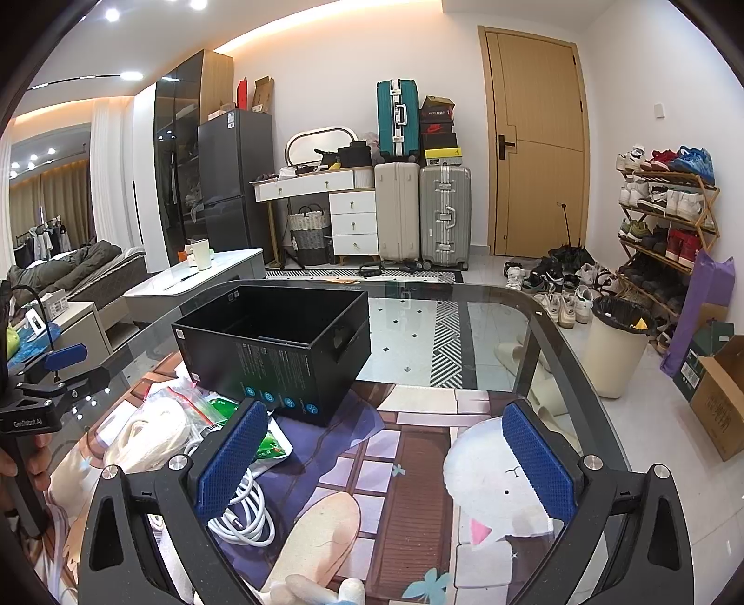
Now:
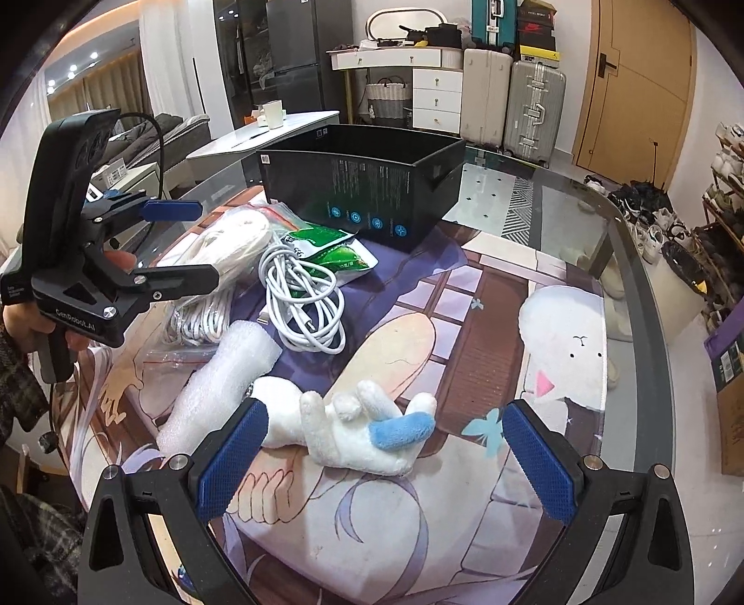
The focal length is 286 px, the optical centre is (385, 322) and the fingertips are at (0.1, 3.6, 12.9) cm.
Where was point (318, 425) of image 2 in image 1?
out of view
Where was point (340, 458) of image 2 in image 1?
out of view
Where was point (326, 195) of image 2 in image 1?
[238, 374]
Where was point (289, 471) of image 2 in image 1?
out of view
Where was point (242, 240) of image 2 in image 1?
[164, 436]
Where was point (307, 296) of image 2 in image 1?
[229, 499]
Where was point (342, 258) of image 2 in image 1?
[259, 447]
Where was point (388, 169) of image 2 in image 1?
[286, 353]
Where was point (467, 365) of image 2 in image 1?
[395, 535]
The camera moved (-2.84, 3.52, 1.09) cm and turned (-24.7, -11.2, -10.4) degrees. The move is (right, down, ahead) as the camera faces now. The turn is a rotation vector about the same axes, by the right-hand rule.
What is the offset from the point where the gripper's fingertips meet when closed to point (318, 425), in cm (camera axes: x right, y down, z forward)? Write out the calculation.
In image 1: out of view, so can't triangulate
Depth ≈ 11.2 cm
Right of the camera ≈ -2.8 cm
Down from the camera ≈ 4.3 cm
Offset = (right, down, depth) - fingertips = (-2.8, 4.3, 11.2) - (0.1, 3.6, 12.9) = (-2.9, 0.7, -1.7) cm
Between the fingers? maybe
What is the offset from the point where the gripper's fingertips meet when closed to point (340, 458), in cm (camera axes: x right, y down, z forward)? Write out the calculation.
In image 1: out of view, so can't triangulate
Depth ≈ 11.5 cm
Right of the camera ≈ -2.0 cm
Down from the camera ≈ 6.0 cm
Offset = (right, down, depth) - fingertips = (-2.0, 6.0, 11.5) - (0.1, 3.6, 12.9) = (-2.1, 2.4, -1.4) cm
Between the fingers? no
